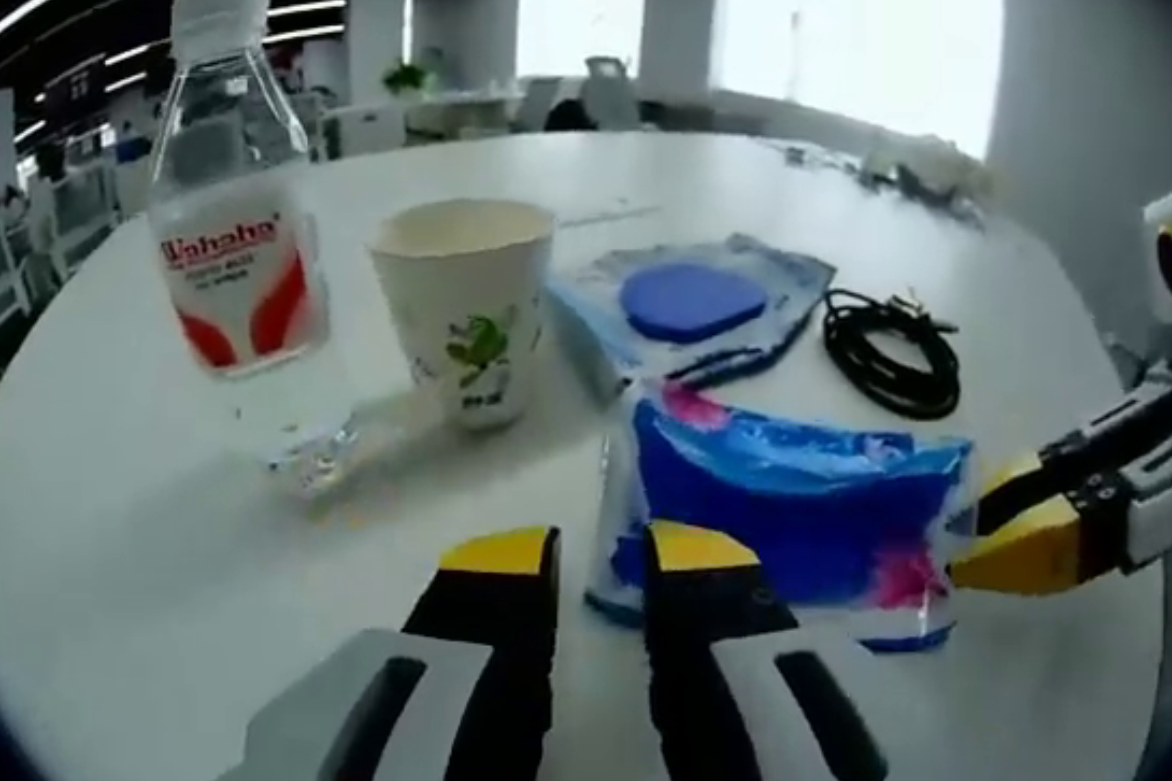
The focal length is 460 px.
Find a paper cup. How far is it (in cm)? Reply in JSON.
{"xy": [461, 265], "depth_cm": 13.7}
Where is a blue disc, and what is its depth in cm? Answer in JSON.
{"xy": [672, 302], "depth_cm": 26.6}
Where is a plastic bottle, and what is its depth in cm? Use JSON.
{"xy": [231, 222], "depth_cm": 9.0}
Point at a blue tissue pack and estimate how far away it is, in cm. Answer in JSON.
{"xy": [852, 517], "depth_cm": 12.8}
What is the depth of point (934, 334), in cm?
25.3
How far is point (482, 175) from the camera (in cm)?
58.8
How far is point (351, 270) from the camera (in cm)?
31.5
